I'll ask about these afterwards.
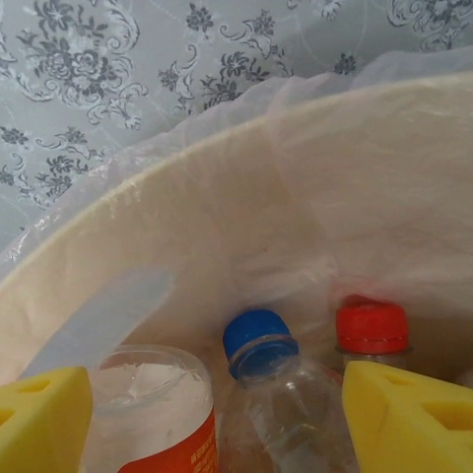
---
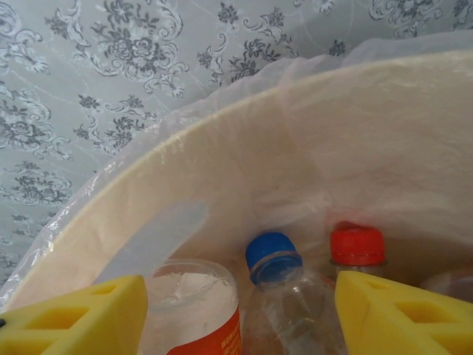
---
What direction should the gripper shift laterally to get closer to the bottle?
Right
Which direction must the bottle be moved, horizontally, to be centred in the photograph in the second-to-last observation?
Left
